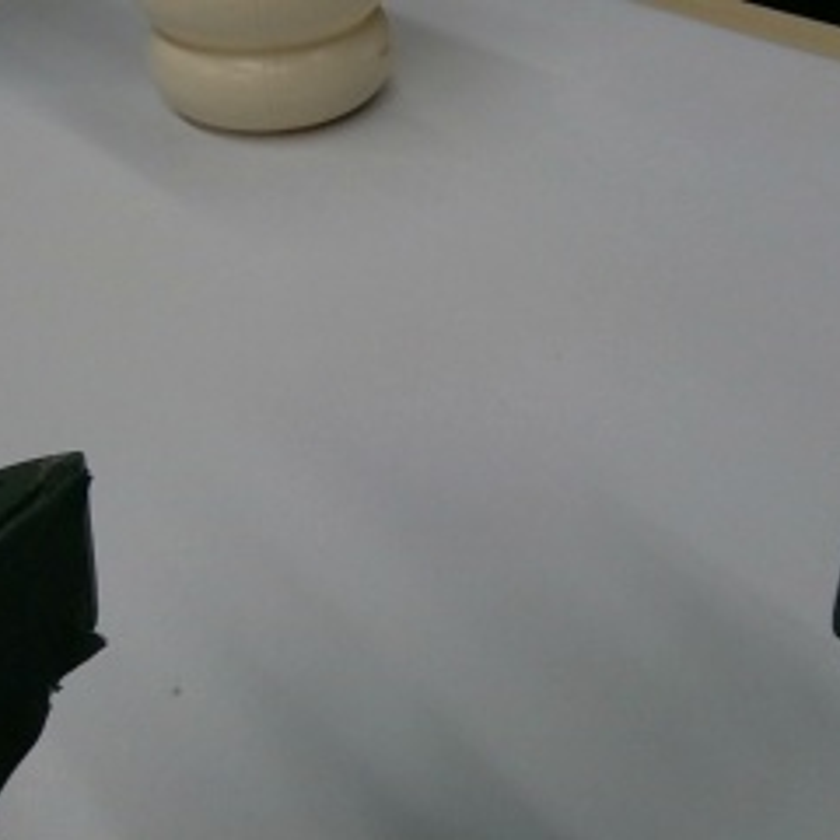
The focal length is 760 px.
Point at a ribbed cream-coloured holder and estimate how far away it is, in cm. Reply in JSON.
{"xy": [267, 64], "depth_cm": 28.4}
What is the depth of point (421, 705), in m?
0.153
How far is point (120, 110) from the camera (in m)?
0.326
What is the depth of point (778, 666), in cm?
15.5
